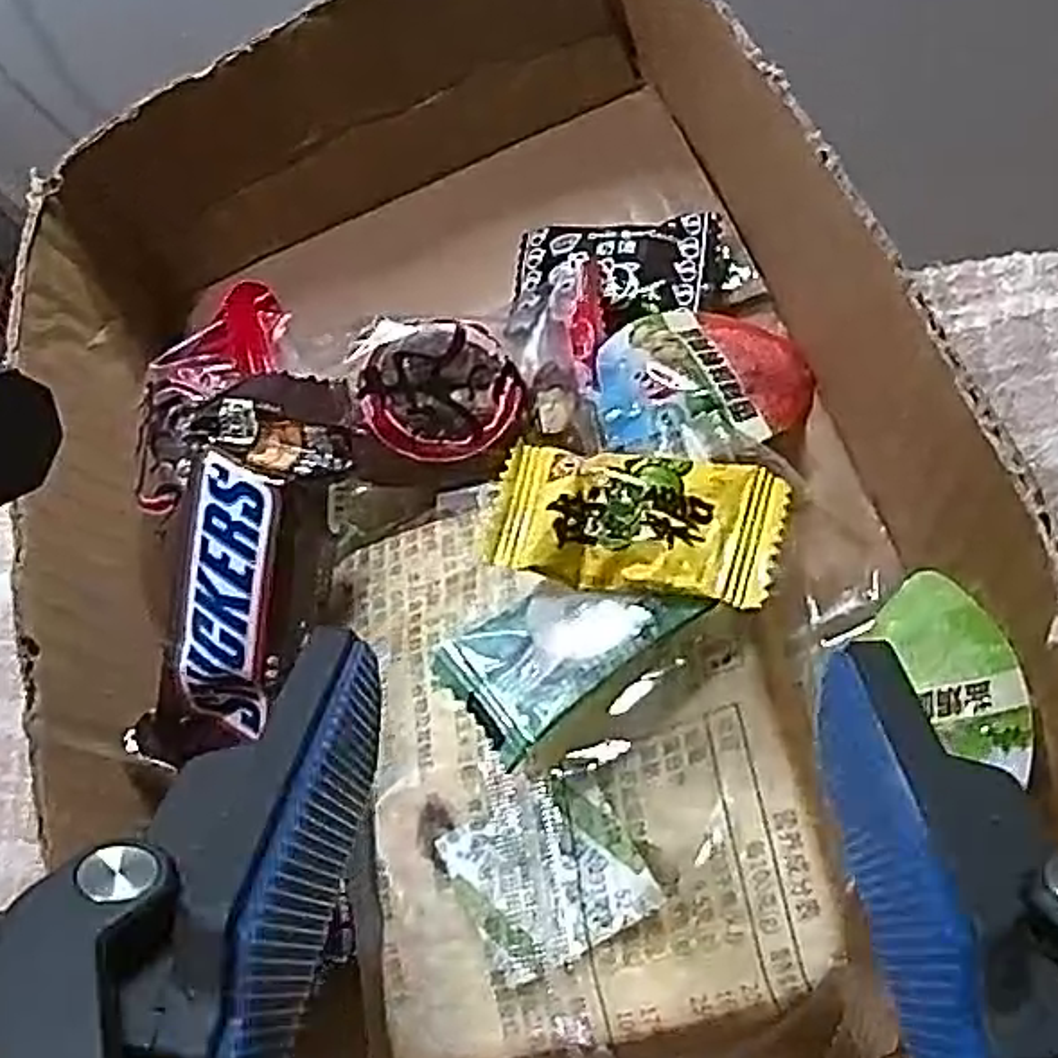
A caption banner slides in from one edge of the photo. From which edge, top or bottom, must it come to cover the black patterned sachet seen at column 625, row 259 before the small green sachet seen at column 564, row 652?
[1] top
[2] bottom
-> [1] top
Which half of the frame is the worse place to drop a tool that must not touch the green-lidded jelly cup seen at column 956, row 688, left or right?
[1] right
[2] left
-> [1] right
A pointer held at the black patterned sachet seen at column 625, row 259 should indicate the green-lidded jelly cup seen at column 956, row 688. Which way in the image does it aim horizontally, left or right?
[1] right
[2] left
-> [1] right
